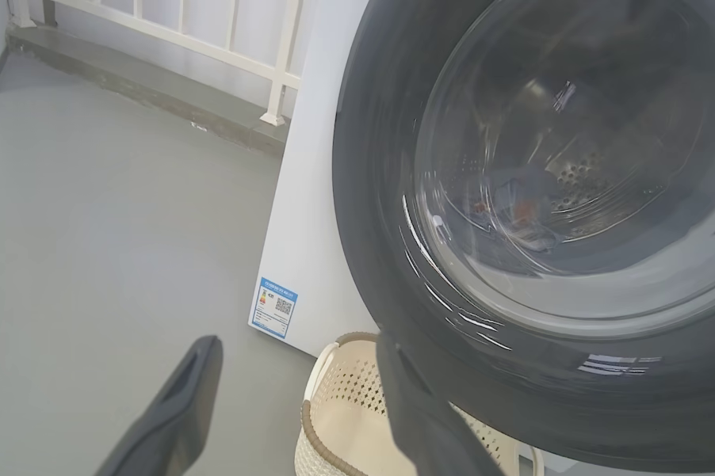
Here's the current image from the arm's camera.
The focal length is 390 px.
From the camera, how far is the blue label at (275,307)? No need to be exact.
60 cm.
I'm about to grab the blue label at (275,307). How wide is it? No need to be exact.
6 cm.
